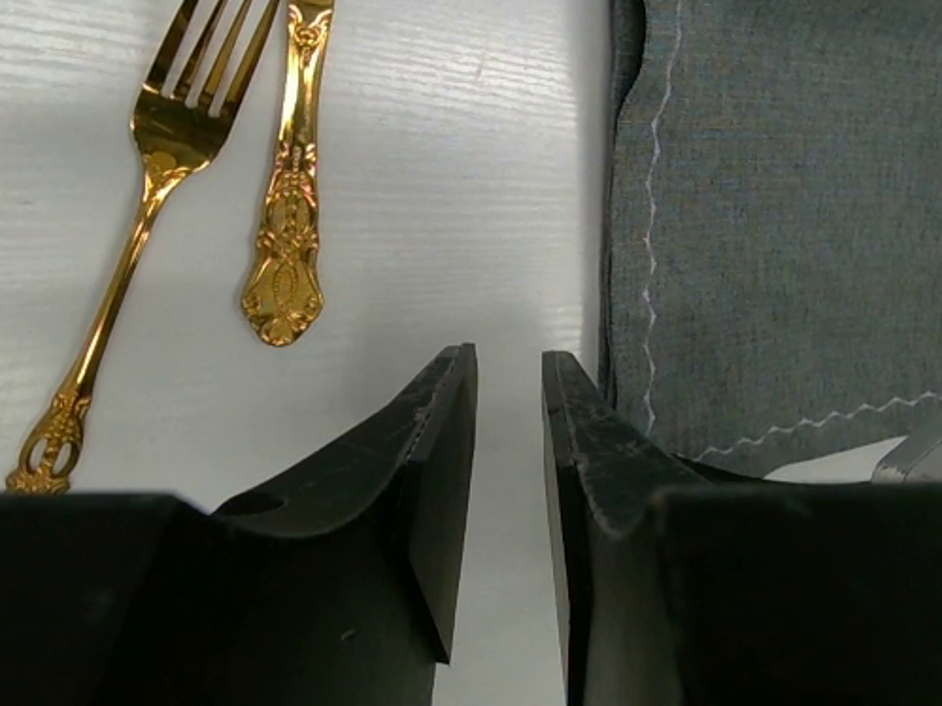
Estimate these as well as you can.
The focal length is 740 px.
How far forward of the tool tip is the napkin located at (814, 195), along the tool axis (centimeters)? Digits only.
17.2
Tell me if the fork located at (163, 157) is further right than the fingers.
No
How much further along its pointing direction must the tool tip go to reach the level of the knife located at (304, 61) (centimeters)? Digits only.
12.1
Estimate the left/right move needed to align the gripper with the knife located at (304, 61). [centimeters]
6.7 left
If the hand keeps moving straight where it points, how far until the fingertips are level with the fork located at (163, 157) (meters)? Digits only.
0.087
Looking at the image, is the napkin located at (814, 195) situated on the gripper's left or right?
right
